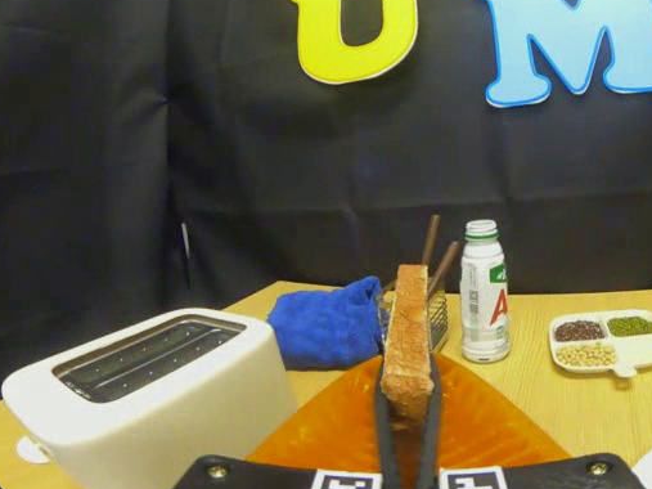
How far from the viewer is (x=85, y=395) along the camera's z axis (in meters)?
0.224

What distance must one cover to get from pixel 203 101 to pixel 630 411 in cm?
106.8

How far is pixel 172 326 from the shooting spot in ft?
1.131

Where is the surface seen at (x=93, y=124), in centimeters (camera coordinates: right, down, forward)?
(-59.2, -30.6, 88.9)

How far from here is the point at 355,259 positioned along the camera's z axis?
83.6 cm

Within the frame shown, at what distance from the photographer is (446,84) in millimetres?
652

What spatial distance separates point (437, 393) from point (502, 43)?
2.227 feet

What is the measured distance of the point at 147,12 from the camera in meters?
0.931

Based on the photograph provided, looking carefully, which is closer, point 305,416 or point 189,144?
point 305,416

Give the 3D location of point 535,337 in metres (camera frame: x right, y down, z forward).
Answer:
(0.281, 0.158, 0.521)

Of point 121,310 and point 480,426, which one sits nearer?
point 480,426

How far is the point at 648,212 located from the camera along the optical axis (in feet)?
1.730

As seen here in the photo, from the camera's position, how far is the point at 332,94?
2.529 feet

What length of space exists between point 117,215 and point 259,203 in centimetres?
39.0

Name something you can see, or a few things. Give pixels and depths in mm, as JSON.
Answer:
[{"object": "orange plate", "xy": [336, 427], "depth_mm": 103}, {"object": "white toaster", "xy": [152, 402], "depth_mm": 225}, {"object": "white bottle", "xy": [484, 292], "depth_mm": 464}, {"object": "blue cloth", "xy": [327, 324], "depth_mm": 548}]

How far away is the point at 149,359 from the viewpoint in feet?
0.933

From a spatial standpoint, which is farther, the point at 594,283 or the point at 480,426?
the point at 594,283

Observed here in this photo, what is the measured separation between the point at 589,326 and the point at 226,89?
2.992 ft
